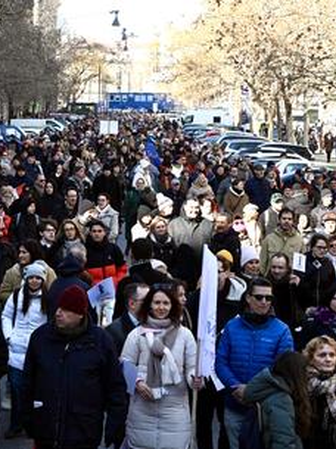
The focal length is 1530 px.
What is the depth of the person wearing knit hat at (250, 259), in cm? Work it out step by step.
Endpoints: (250, 245), (250, 279)
True size ≈ 28.6 cm
Apparent size = 279 − 245 = 34 px
Depth = focal length × true size ÷ apparent size = 1530 × 28.6 ÷ 34 = 1287.0 cm
